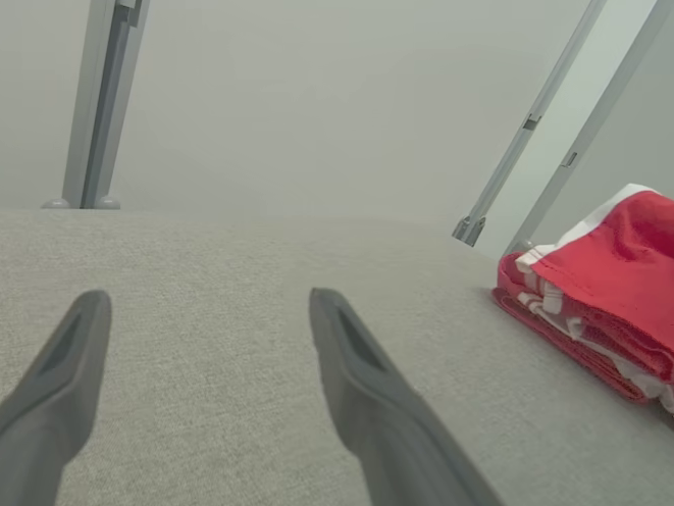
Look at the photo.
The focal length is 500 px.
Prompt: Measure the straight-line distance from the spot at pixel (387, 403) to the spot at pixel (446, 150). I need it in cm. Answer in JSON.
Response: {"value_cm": 105.1}

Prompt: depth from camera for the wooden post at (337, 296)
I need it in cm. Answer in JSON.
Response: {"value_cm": null}

